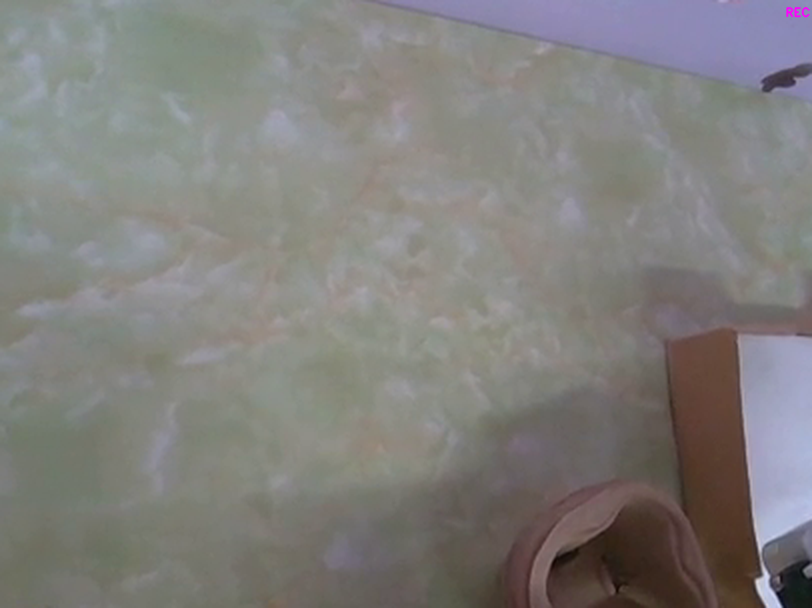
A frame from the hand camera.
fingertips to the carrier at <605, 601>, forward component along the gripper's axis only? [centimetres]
24.0 cm.
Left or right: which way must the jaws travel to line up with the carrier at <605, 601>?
Right.
